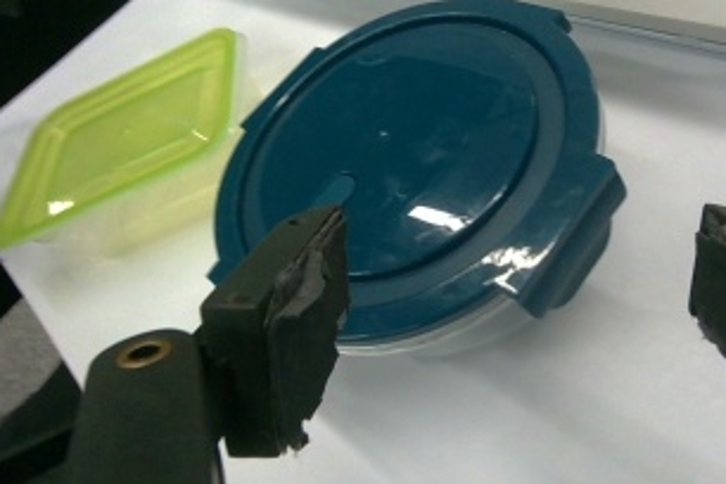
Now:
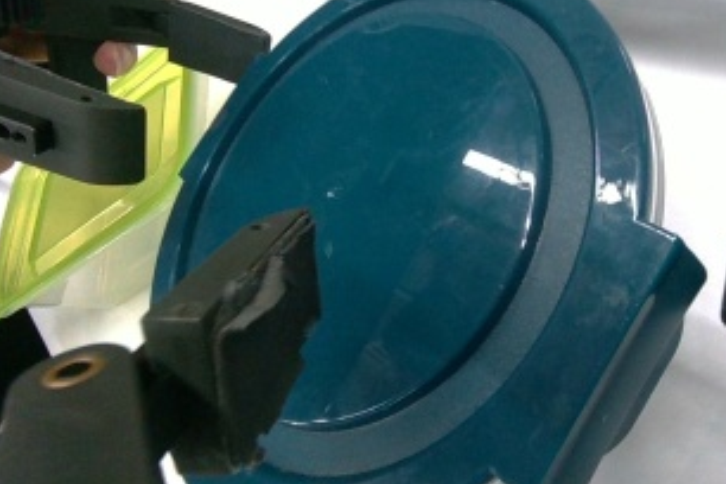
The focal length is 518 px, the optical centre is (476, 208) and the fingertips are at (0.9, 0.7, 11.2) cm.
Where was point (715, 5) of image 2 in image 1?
[641, 66]
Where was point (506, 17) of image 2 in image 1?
[512, 42]
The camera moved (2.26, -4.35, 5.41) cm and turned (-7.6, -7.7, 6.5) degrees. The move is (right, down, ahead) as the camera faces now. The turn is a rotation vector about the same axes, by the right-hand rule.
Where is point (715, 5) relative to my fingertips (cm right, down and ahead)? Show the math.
Match in image 1: (641, 66)
Lens distortion: small
With the camera's turn undone = (641, 66) rotated by (7.6, 7.7, -6.5) degrees = (709, -46)
Shift in y = -46 - 5 = -51 px
Pixels from centre = -46 - 208 = -254 px
Depth = (focal length × move down - pixels from centre × move ahead) / shift = (518 × (-4.35) - (-254) × 5.41) / (-51) = (-2253.3 - (-1374.14)) / (-51) = -879.16 / (-51) = 17.2 cm
Right of the camera = (x - centre x) × depth / focal length = (715 - 476) × 17.2 / 518 = 7.9 cm
Down from the camera = (y - centre y) × depth / focal length = (5 - 208) × 17.2 / 518 = -6.7 cm
Offset = (right, down, depth) - fingertips = (7.9, -6.7, 17.2) - (0.9, 0.7, 11.2) = (7.0, -7.4, 6.0) cm
Between the fingers? no
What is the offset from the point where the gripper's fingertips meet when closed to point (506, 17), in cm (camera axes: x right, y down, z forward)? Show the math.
Match in image 1: (512, 42)
Lens distortion: small
With the camera's turn undone = (512, 42) rotated by (7.6, 7.7, -6.5) degrees = (562, -49)
Shift in y = -49 - 17 = -66 px
Pixels from centre = -49 - 208 = -257 px
Depth = (focal length × move down - pixels from centre × move ahead) / shift = (518 × (-4.35) - (-257) × 5.41) / (-66) = (-2253.3 - (-1390.37)) / (-66) = -862.93 / (-66) = 13.1 cm
Right of the camera = (x - centre x) × depth / focal length = (506 - 476) × 13.1 / 518 = 0.8 cm
Down from the camera = (y - centre y) × depth / focal length = (17 - 208) × 13.1 / 518 = -4.8 cm
Offset = (right, down, depth) - fingertips = (0.8, -4.8, 13.1) - (0.9, 0.7, 11.2) = (-0.1, -5.5, 1.9) cm
Between the fingers? no
